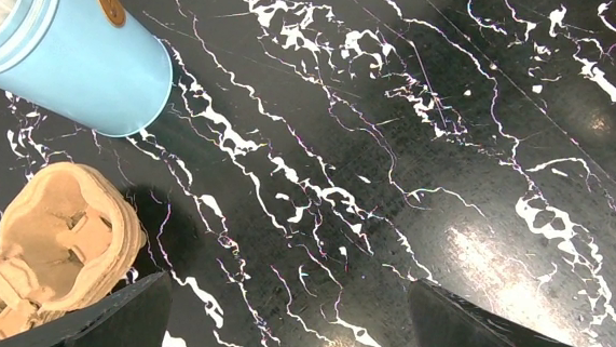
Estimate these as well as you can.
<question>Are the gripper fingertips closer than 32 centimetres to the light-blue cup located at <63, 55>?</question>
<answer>yes</answer>
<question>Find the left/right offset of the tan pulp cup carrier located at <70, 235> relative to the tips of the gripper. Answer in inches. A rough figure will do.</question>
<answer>8 inches left to line up with the tan pulp cup carrier located at <70, 235>.</answer>
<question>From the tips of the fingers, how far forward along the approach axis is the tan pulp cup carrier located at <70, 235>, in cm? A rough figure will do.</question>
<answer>I'd say 16 centimetres.</answer>
